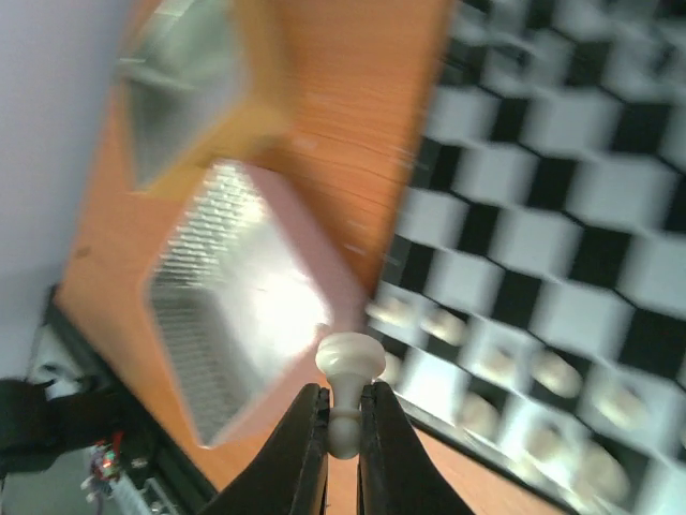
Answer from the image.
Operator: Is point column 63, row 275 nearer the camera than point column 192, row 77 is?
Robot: no
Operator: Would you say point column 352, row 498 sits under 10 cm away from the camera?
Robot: no
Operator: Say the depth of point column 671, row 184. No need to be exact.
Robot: 19 cm from the camera.
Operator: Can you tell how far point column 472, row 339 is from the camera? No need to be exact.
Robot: I'd estimate 24 cm.
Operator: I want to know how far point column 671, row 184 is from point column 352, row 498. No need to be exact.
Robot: roughly 27 cm
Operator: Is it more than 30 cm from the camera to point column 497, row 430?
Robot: no
